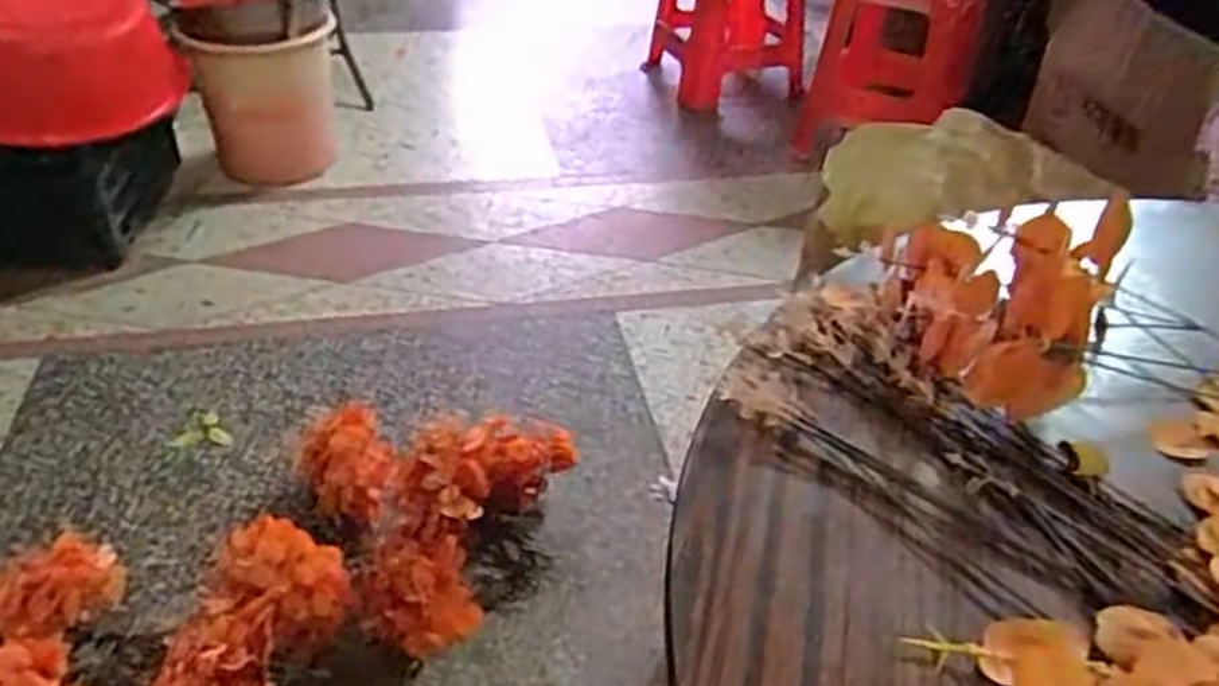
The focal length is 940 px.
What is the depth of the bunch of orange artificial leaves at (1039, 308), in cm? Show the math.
Edges: (882, 289), (1111, 289)
Real size ≈ 13.4 cm
Size in the image = 1111 − 882 = 229 px
Depth = focal length × real size / size in the image = 940 × 13.4 / 229 = 55.0 cm
